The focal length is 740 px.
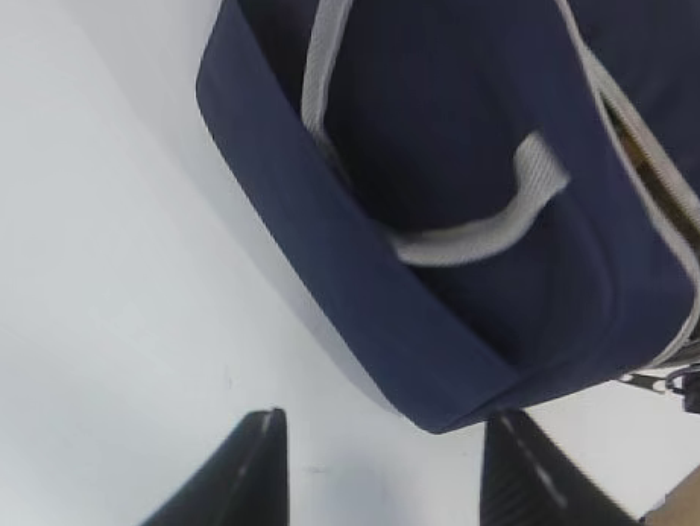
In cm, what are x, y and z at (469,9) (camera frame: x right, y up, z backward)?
(3.6, 7.7, -22.6)

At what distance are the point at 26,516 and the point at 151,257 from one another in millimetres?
139

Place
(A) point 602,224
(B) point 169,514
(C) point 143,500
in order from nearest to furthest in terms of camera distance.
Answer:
(B) point 169,514 < (A) point 602,224 < (C) point 143,500

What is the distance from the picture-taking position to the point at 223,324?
40.4cm

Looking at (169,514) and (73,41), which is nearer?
(169,514)

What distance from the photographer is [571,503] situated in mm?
87

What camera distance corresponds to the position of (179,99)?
1.397 feet

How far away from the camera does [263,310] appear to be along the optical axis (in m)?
0.409

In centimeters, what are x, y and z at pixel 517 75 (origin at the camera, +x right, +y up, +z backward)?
(5.0, 5.6, -22.2)

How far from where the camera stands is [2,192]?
1.302 ft

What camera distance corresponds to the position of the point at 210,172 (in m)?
0.420

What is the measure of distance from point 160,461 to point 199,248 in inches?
4.43

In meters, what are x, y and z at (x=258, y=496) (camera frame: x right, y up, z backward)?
(-0.011, -0.029, -0.093)

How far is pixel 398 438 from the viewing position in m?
0.408

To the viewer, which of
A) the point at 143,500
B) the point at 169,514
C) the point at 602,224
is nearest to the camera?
the point at 169,514

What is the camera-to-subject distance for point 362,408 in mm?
408

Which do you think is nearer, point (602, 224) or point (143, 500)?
point (602, 224)

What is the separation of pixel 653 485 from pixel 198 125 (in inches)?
13.17

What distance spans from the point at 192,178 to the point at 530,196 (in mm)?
240

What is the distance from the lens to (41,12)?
42.2 cm

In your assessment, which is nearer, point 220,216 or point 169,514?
point 169,514

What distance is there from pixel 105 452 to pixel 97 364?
1.74 inches
